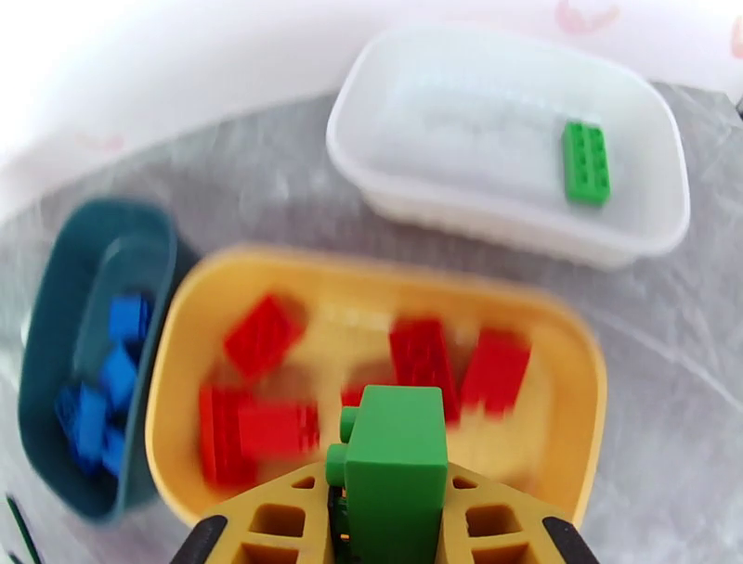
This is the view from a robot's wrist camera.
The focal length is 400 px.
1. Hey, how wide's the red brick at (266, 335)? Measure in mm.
36 mm
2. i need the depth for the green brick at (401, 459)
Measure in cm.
6.0 cm
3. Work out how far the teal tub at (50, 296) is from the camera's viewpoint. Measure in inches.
9.5 in
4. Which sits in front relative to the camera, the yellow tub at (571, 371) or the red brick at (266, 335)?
the yellow tub
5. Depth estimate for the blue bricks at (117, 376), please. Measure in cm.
23.0 cm
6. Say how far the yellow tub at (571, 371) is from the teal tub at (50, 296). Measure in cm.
39.6 cm
